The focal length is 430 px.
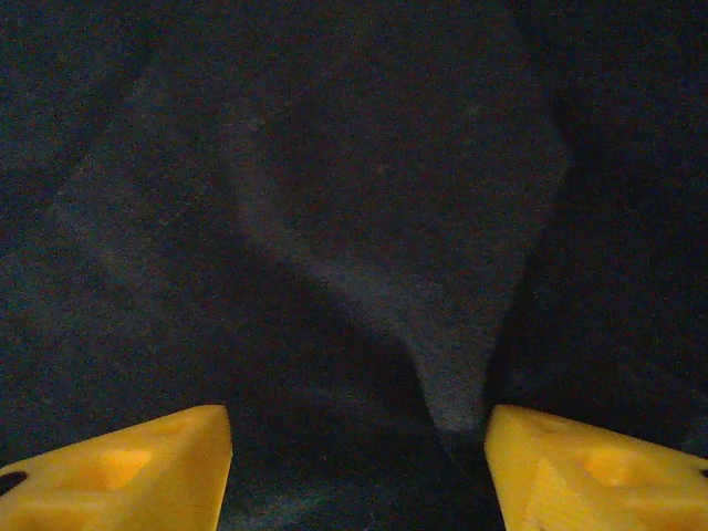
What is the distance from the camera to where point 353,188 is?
85 mm

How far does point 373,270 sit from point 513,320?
0.097 ft

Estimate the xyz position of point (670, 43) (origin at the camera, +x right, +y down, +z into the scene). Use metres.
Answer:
(0.050, -0.035, 0.068)

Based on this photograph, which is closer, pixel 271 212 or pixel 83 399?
pixel 271 212

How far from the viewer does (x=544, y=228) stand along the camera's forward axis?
8.0cm

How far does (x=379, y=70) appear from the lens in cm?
7.9

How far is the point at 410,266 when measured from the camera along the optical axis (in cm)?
8.7

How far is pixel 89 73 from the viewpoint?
91 millimetres

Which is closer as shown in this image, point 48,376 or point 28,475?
point 28,475

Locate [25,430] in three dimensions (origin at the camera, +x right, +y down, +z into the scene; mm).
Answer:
(-94, 48, 121)

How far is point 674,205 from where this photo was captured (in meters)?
0.074

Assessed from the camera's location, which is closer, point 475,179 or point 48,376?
point 475,179

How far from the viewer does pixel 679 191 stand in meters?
0.073

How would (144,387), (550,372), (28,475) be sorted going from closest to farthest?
(28,475) → (550,372) → (144,387)

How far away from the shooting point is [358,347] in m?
0.093

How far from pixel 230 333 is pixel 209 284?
12 millimetres

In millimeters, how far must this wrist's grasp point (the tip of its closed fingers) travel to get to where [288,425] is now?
20

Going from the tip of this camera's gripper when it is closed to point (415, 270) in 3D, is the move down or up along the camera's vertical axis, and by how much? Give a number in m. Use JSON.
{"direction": "up", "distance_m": 0.033}

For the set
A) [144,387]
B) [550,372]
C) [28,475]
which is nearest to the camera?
[28,475]

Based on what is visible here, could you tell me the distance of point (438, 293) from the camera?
87 millimetres

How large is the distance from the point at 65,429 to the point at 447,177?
0.399ft

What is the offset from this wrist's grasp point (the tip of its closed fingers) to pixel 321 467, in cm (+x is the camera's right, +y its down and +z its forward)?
(-0.9, 1.4, 1.0)

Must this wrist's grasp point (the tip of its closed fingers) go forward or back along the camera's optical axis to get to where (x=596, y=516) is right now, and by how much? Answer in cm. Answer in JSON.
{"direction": "back", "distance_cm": 3.9}

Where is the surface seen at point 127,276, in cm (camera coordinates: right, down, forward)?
(-5.4, 0.3, 10.1)

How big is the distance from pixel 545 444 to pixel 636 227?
1.63 inches

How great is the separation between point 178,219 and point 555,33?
0.081m

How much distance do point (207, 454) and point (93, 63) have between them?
83 mm
